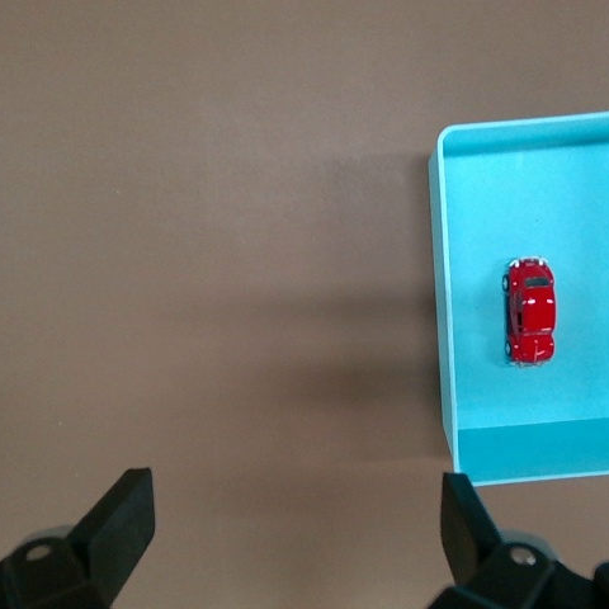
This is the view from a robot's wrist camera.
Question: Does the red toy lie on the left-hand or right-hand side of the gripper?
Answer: Horizontally, the red toy is offset from the gripper to the right.

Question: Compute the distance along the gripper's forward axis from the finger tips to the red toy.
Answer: The forward offset of the red toy from the gripper's fingertips along the gripper's axis is 32.7cm.

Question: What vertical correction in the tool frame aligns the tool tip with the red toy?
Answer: Viewed through the wrist-mounted camera, the red toy is displaced vertically from the gripper's boresight by 5.0cm up.

